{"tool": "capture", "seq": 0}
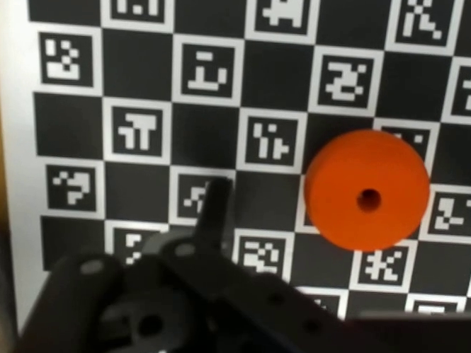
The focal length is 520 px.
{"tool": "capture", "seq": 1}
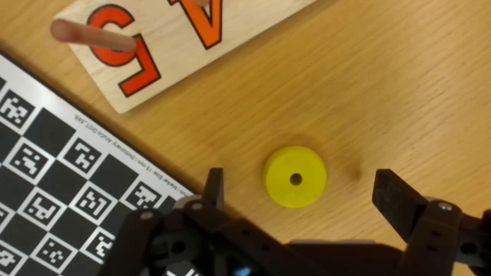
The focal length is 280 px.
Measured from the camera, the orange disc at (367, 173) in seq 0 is 14.9 cm away.
